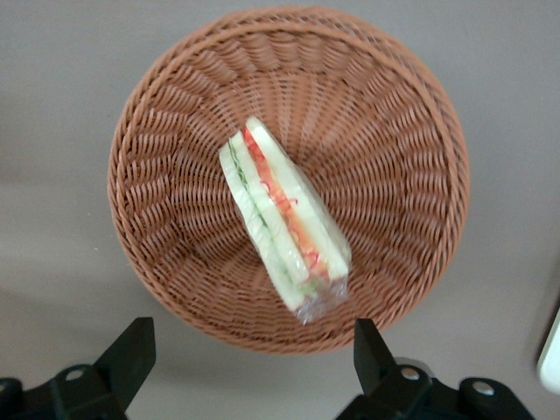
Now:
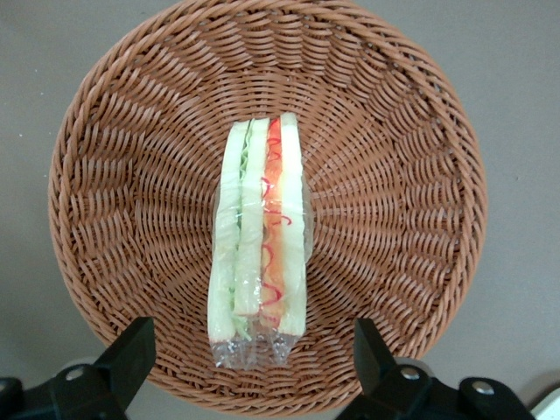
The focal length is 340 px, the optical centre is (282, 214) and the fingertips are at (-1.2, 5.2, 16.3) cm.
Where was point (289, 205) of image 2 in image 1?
[289, 189]
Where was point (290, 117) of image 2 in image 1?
[254, 121]
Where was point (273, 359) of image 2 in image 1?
[336, 299]
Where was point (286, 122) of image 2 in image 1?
[253, 127]
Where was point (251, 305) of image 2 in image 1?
[301, 273]
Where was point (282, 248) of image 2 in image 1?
[301, 223]
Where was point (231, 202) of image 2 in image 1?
[251, 212]
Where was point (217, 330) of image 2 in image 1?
[291, 301]
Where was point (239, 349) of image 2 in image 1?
[312, 305]
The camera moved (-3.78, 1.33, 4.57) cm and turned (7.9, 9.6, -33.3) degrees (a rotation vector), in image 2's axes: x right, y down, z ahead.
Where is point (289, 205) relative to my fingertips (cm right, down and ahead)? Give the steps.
In image 1: (289, 189)
Lens distortion: small
Without the rotation = (289, 189) rotated by (-7.9, -9.6, 33.3) degrees = (234, 225)
Shift in x = 234 − 289 = -55 px
Pixels from centre = 234 − 282 = -48 px
Depth = (focal length × move right − pixels from centre × move ahead) / shift = (340 × (-3.78) − (-48) × 4.57) / (-55) = (-1285.2 − (-219.36)) / (-55) = -1065.84 / (-55) = 19.4 cm
Right of the camera = (x − centre x) × depth / focal length = (289 − 282) × 19.4 / 340 = 0.4 cm
Down from the camera = (y − centre y) × depth / focal length = (205 − 214) × 19.4 / 340 = -0.5 cm
From the fingertips = (right, down, depth) − fingertips = (0.4, -0.5, 19.4) − (-1.2, 5.2, 16.3) = (1.6, -5.7, 3.1) cm
Would closing now pinch that exact spot? no
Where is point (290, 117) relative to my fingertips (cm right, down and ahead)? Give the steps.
In image 1: (254, 121)
Lens distortion: small
Without the rotation = (254, 121) rotated by (-7.9, -9.6, 33.3) degrees = (243, 150)
Shift in x = 243 − 290 = -47 px
Pixels from centre = 243 − 282 = -39 px
Depth = (focal length × move right − pixels from centre × move ahead) / shift = (340 × (-3.78) − (-39) × 4.57) / (-47) = (-1285.2 − (-178.23)) / (-47) = -1106.97 / (-47) = 23.6 cm
Right of the camera = (x − centre x) × depth / focal length = (290 − 282) × 23.6 / 340 = 0.6 cm
Down from the camera = (y − centre y) × depth / focal length = (117 − 214) × 23.6 / 340 = -6.7 cm
From the fingertips = (right, down, depth) − fingertips = (0.6, -6.7, 23.6) − (-1.2, 5.2, 16.3) = (1.8, -11.9, 7.3) cm
Would closing now pinch that exact spot? no
